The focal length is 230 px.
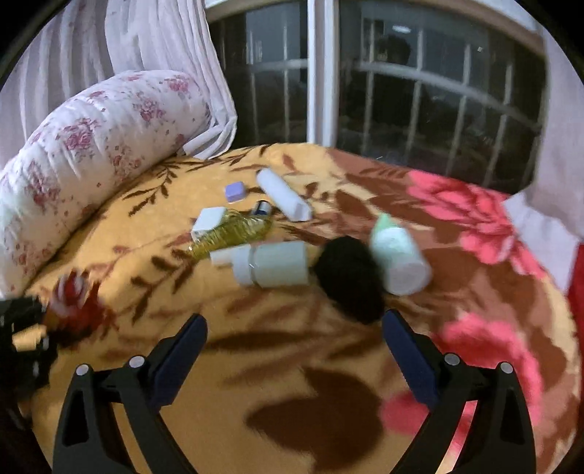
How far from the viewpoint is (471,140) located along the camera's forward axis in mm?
341

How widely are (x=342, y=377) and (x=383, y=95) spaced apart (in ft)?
1.770

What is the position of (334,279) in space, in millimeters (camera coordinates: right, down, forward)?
(34, 22, 187)

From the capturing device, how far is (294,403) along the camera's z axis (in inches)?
5.69

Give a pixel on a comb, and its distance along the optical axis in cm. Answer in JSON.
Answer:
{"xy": [229, 233], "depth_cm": 25.4}

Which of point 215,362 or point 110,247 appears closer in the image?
point 215,362

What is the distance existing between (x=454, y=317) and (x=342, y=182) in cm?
26.9

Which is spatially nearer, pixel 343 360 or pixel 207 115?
pixel 343 360

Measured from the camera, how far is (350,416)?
0.437 feet

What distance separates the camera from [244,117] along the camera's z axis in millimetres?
590

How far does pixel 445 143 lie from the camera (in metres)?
0.383

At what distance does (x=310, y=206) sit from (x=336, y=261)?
145 mm

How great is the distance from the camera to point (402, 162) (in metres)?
0.475

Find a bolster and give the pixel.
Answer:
(91, 153)

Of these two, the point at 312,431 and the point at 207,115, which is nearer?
the point at 312,431

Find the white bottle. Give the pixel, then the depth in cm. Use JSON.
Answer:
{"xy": [274, 264], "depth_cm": 19.9}

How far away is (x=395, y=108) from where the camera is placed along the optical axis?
39.5 centimetres

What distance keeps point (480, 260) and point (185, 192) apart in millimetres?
487

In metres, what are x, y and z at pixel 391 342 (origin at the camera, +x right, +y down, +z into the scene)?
(0.049, 0.045, 0.099)

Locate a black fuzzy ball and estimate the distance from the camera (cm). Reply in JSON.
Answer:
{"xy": [347, 276], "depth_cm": 18.1}

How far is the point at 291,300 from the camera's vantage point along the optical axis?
8.10 inches
